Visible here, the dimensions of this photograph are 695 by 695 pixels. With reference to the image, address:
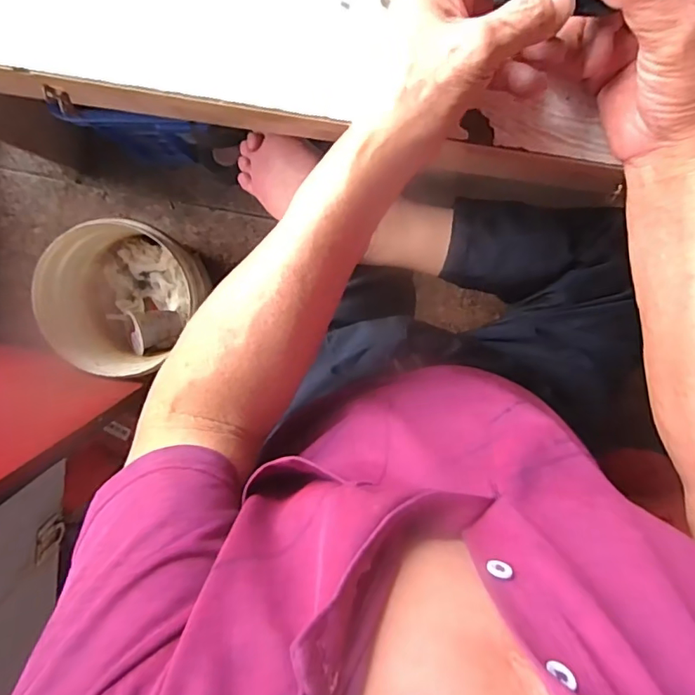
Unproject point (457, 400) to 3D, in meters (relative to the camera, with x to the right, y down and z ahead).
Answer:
(0.081, 0.039, 0.375)

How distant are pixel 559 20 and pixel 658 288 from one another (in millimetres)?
167

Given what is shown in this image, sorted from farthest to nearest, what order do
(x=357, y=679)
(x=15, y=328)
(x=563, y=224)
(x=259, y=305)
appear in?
(x=15, y=328) > (x=563, y=224) > (x=259, y=305) > (x=357, y=679)

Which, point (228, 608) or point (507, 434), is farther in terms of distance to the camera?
point (507, 434)

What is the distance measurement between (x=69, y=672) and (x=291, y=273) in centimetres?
22.0

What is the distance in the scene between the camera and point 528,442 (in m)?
0.339

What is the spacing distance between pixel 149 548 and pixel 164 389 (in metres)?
0.109

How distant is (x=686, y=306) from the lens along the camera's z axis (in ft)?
0.988

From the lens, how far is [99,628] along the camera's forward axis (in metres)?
0.223

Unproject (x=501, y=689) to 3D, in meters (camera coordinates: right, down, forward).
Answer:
(0.057, 0.126, 0.188)

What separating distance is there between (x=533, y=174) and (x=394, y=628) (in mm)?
459

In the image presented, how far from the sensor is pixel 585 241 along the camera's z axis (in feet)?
1.758

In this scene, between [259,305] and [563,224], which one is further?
[563,224]

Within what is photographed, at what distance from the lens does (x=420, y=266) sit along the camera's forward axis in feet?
1.775

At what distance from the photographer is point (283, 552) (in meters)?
0.263

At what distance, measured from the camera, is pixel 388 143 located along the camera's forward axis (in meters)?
0.276

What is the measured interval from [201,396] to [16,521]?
1.265 ft

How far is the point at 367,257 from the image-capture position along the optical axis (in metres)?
0.530

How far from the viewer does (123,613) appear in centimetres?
22.8

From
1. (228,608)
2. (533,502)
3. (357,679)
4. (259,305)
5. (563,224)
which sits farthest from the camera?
(563,224)

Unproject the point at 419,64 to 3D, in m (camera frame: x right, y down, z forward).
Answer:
(0.036, -0.143, 0.258)

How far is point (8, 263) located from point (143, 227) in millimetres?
433

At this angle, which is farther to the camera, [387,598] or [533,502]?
[533,502]
